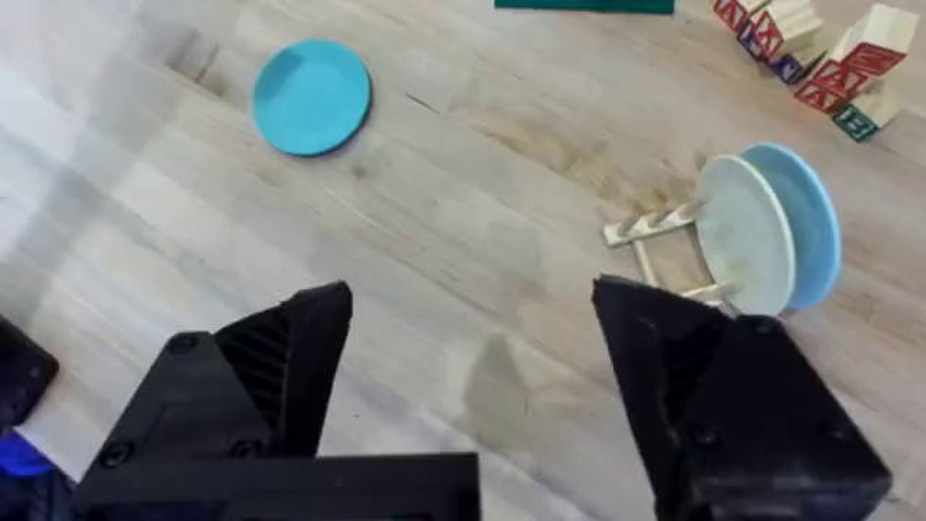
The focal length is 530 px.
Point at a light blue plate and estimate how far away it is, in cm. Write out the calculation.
Pixel: (313, 81)
Edge pixels: (253, 97), (369, 97)
Size in pixels = 369 − 253 = 116 px
Actual size ≈ 11.4 cm
Depth = focal length × actual size ÷ size in pixels = 530 × 11.4 ÷ 116 = 52.1 cm
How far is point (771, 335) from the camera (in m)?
0.132
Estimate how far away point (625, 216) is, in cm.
44.0
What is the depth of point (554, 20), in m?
0.480
